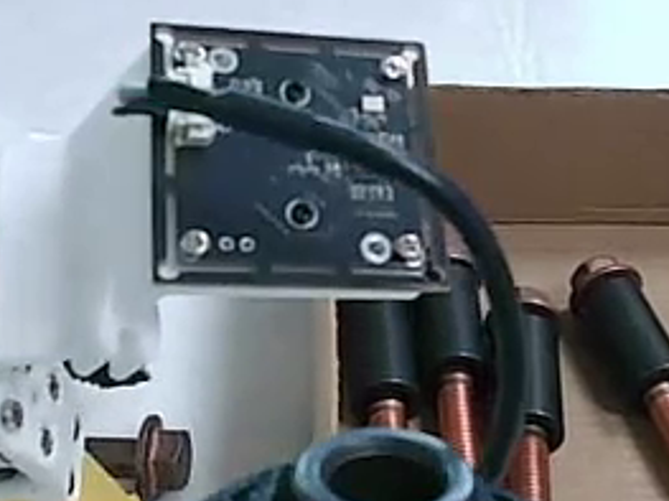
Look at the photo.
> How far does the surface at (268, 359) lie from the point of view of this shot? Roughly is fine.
30 centimeters
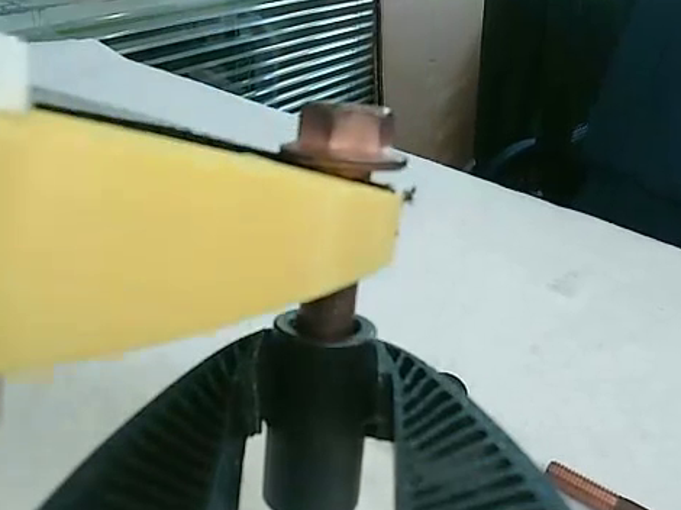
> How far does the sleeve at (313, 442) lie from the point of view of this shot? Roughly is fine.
12 centimeters
